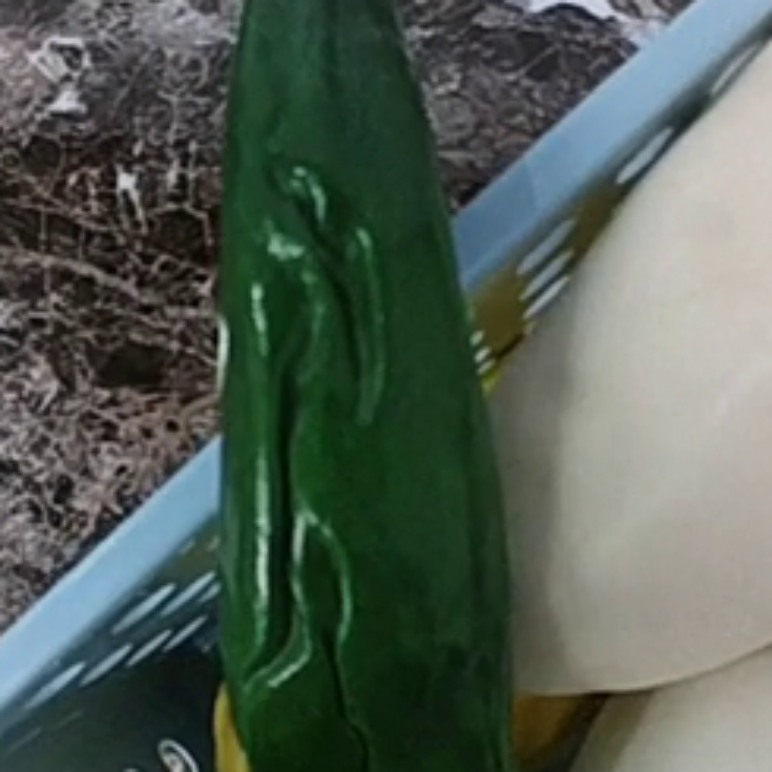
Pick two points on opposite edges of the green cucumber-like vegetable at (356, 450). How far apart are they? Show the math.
Actual span ≈ 2.2 cm
Endpoints: (223, 458), (490, 442)
Span in the image = √((490 − 223)² + (458 − 442)²) = 267 px
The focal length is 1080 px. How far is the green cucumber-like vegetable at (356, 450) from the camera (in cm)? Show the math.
Distance = focal length × actual span ÷ span in the image = 1080 × 2.2 ÷ 267 = 8.9 cm
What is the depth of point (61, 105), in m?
0.197
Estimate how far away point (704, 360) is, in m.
0.089
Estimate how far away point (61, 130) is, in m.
0.196
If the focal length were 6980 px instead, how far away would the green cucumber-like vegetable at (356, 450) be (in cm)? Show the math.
Distance = focal length × actual span ÷ span in the image = 6980 × 2.2 ÷ 267 = 57.5 cm
